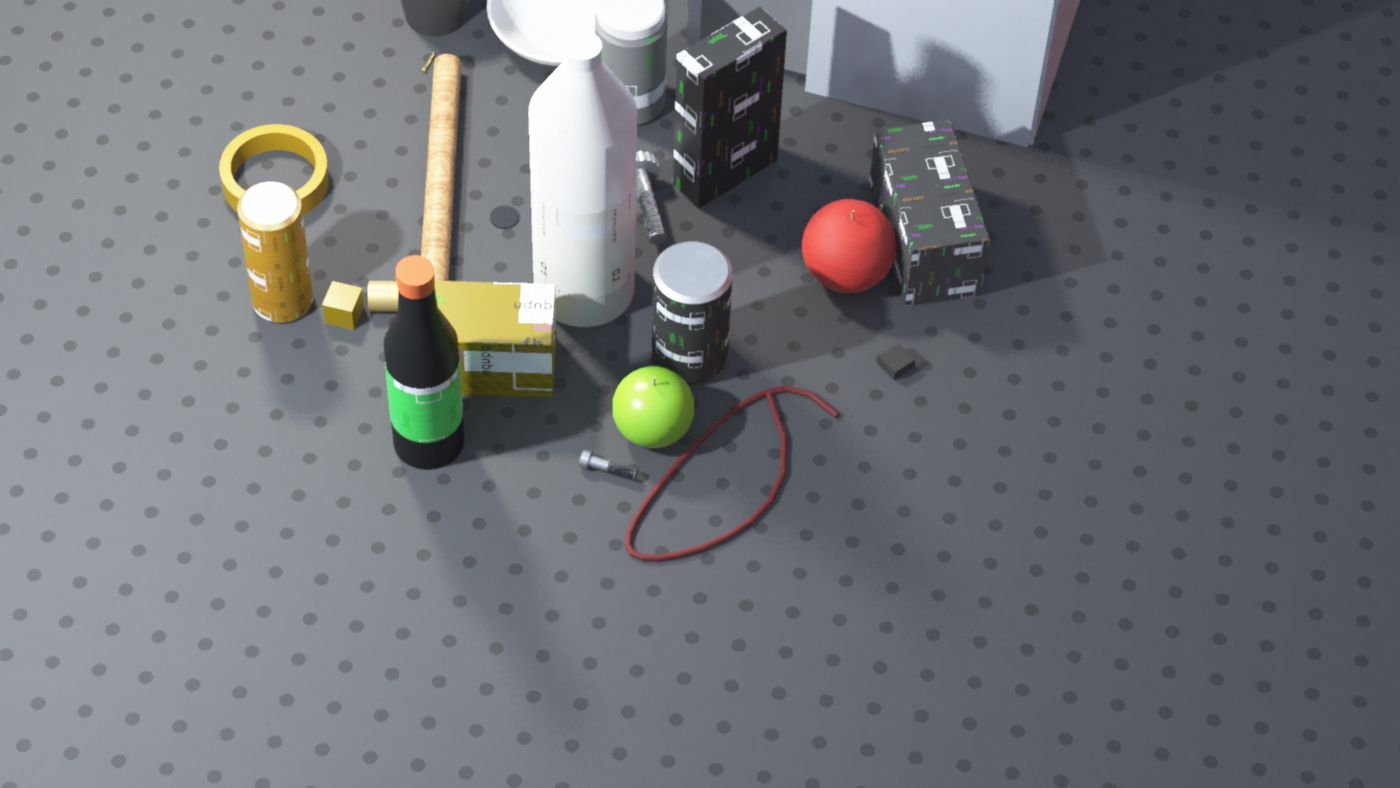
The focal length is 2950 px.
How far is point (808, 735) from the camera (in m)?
2.334
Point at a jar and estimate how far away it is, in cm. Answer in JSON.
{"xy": [636, 49], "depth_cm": 261.4}
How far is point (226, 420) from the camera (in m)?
2.497
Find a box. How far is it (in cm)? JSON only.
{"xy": [728, 106], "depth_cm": 256.2}
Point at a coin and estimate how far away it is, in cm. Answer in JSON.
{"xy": [504, 217], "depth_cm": 263.3}
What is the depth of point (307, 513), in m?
2.444
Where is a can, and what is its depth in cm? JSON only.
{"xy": [691, 311], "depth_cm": 244.3}
